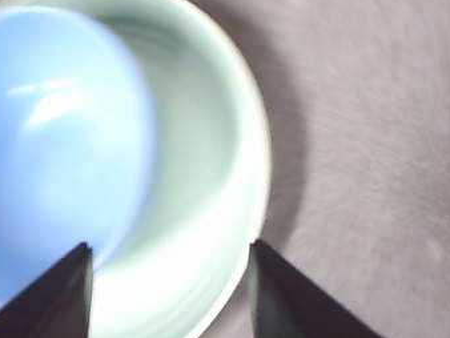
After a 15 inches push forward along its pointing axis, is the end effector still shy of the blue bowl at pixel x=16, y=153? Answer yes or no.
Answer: No
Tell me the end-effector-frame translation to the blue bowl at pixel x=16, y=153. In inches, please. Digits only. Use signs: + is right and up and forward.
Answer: [-3.2, -2.4, 7.3]
